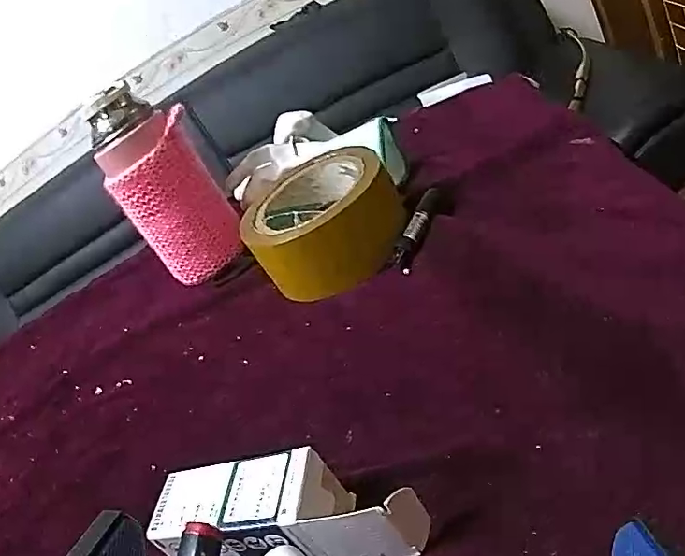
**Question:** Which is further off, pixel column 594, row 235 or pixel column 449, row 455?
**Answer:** Pixel column 594, row 235

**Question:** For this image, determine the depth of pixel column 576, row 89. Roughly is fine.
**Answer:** 108 cm

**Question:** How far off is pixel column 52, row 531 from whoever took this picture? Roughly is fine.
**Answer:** 31 cm

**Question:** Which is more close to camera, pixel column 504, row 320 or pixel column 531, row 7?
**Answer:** Pixel column 504, row 320

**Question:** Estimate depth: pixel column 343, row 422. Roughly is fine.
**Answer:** 27 cm

